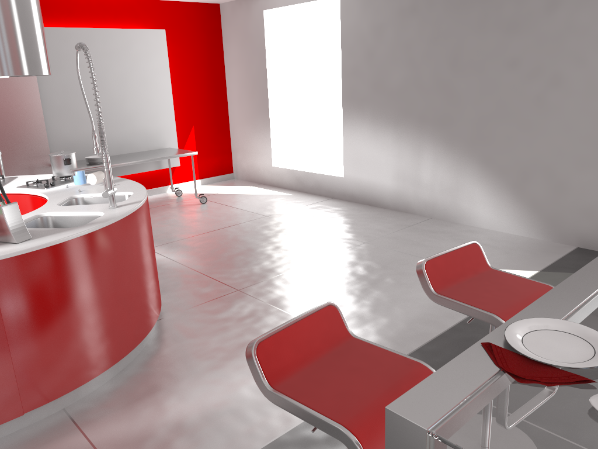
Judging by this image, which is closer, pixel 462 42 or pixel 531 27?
pixel 531 27

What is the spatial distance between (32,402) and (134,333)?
649 mm

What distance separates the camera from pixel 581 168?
4409 millimetres

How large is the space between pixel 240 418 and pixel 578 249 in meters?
3.47

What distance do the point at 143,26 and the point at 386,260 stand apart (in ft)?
15.5

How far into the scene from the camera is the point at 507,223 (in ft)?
16.5

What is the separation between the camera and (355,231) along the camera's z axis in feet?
17.4

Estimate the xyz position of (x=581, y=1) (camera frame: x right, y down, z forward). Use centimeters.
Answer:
(225, -178, 414)

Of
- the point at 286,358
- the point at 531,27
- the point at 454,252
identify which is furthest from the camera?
the point at 531,27

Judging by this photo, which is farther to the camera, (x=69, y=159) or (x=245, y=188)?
(x=245, y=188)

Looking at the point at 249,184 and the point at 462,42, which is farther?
the point at 249,184

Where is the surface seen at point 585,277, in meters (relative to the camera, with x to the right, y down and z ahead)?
(0.81, 0.15, 1.46)

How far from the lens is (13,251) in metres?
2.32

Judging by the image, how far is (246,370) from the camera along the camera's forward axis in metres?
2.91

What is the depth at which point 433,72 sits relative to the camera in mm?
5249

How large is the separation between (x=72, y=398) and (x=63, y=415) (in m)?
0.11

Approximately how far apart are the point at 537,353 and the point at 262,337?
0.74 metres

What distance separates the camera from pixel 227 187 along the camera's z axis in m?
7.64

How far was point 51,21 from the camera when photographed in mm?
6125

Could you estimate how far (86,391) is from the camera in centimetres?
274

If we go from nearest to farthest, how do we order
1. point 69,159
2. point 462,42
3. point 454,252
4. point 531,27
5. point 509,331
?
point 509,331 < point 454,252 < point 69,159 < point 531,27 < point 462,42

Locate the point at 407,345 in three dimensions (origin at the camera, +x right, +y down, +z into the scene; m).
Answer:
(0.65, 0.72, 3.09)

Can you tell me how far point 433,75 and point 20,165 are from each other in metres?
4.62
